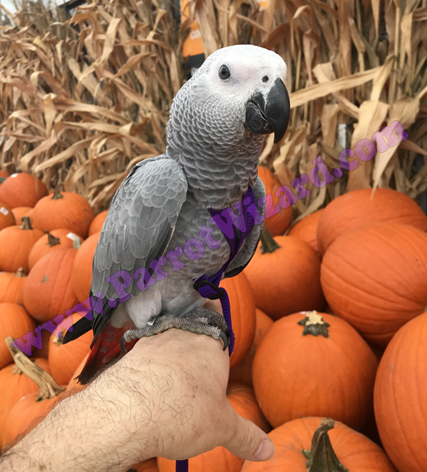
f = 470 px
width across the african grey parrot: 11.5 centimetres
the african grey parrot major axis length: 30.0 centimetres
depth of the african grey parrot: 36.0 centimetres
